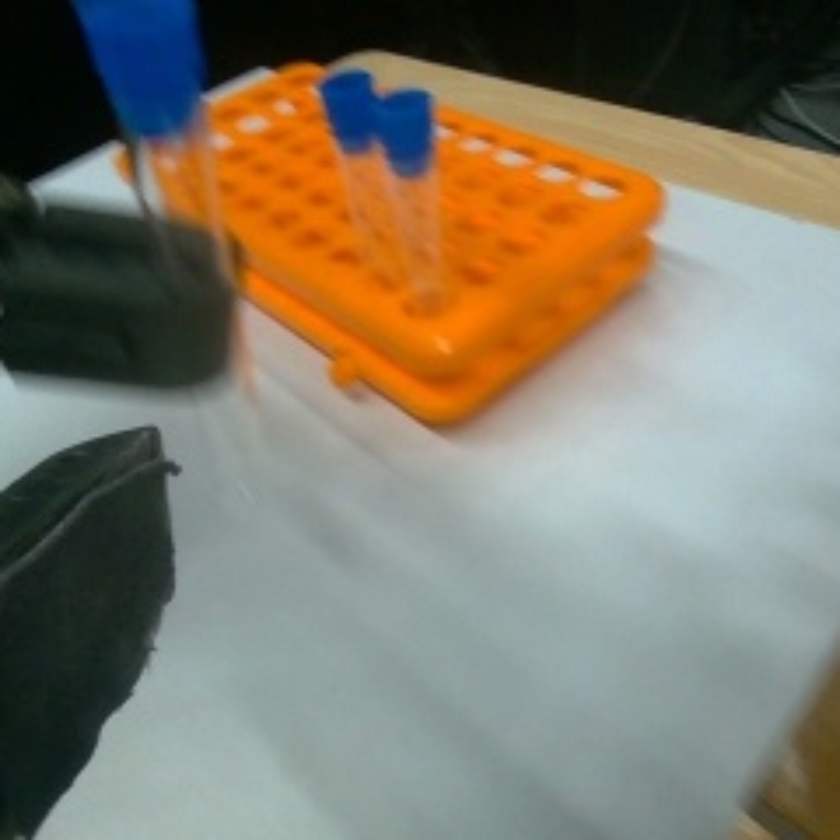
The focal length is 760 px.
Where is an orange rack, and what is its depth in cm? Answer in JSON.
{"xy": [551, 215], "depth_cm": 28.6}
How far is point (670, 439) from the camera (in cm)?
25.9
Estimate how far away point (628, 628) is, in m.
0.21
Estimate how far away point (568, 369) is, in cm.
29.0
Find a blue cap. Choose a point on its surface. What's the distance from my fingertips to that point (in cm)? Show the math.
Where the fingertips would meet: pixel (503, 463), depth: about 11.2 cm
Blue cap: pixel (141, 43), depth: about 10.7 cm
Ahead = object depth - fingertip depth = 10.7 - 11.2 = -0.5 cm
Right of the fingertips: about -5.1 cm
Down from the fingertips: about -6.0 cm
Total distance = sqrt(ahead^2 + right^2 + down^2) = sqrt((-0.5)^2 + (-5.1)^2 + (-6.0)^2) = 7.9 cm
